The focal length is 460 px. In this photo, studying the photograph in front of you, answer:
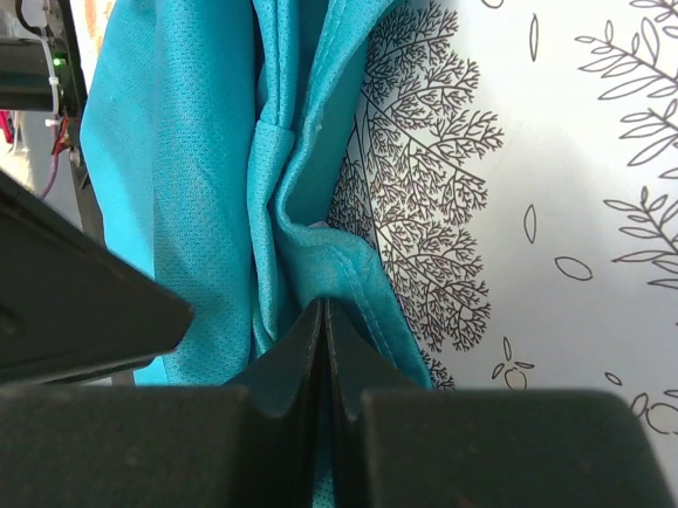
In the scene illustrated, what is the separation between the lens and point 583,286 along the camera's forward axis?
9.0 cm

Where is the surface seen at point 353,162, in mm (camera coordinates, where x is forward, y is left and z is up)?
(136, -4, 27)

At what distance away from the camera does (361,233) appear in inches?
5.41

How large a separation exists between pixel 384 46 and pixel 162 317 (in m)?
0.089

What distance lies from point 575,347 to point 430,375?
41 mm

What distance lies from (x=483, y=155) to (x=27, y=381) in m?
0.108

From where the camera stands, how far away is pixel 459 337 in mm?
115

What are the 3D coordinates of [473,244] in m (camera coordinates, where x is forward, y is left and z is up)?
(0.108, -0.031, 0.002)

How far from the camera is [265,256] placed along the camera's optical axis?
132 millimetres

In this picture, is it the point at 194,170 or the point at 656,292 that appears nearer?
the point at 656,292

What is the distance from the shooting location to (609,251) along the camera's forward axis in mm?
85

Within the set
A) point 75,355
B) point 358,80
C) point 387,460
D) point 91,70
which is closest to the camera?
point 387,460

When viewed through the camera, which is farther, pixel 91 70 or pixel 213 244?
pixel 91 70

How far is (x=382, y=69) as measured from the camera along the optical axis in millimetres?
122

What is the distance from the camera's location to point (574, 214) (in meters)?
0.089

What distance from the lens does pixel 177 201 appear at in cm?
13.2

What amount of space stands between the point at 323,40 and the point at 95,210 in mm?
381

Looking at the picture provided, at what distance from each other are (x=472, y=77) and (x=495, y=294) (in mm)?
49

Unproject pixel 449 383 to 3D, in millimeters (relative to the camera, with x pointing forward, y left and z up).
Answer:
(119, -28, -33)

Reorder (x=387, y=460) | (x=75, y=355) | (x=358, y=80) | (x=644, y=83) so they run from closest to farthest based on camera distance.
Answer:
(x=387, y=460) → (x=644, y=83) → (x=75, y=355) → (x=358, y=80)

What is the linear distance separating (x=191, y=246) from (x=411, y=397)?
0.365ft

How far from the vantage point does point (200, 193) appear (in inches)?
5.08
